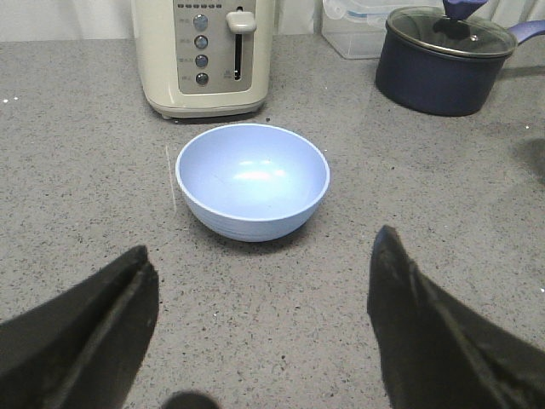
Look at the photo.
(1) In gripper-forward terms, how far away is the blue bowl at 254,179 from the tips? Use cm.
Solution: 29.5
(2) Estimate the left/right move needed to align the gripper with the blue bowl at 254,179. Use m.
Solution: left 0.014
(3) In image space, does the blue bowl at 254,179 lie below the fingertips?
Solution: no
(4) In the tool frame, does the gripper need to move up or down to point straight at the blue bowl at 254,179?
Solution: down
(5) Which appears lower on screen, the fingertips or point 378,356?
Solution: point 378,356
